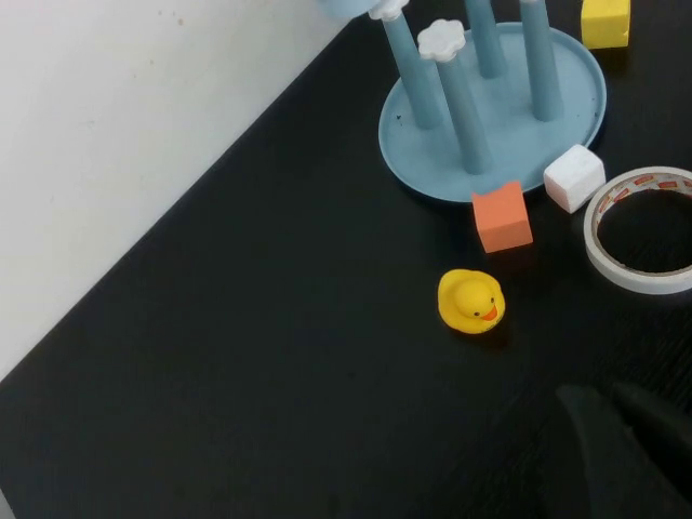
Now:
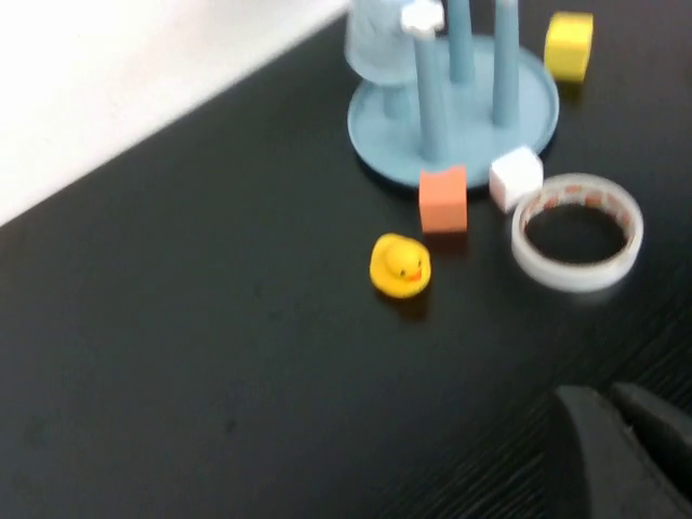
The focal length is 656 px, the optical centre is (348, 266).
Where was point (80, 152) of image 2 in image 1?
[122, 234]
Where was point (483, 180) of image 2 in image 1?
[538, 180]
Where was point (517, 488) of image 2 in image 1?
out of view
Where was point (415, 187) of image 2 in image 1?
[466, 204]
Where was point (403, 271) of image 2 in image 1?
[477, 313]
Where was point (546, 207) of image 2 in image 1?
[617, 200]
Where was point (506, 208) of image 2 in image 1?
[571, 209]
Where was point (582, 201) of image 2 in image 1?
[655, 187]
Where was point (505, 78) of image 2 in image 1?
[541, 69]
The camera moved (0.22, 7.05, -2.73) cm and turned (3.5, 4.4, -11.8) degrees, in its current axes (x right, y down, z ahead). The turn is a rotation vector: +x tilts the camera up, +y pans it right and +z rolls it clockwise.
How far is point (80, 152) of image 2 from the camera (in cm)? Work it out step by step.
Same point in image 1: (122, 234)
Lens distortion: small
Corrected for the turn = (122, 234) rotated by (-3.5, -4.4, 11.8) degrees = (73, 221)
Parallax in y = 221 - 152 = 69 px
Pixels from centre = 221 - 266 = -45 px
Depth = (focal length * move down - pixels from centre * move ahead) / parallax = (656 * 7.05 - (-45) * (-2.73)) / 69 = (4624.8 - 122.85) / 69 = 4501.95 / 69 = 65.2 cm
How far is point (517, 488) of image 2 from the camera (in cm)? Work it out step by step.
Same point in image 1: out of view, so can't triangulate
Depth ≈ 41.7 cm
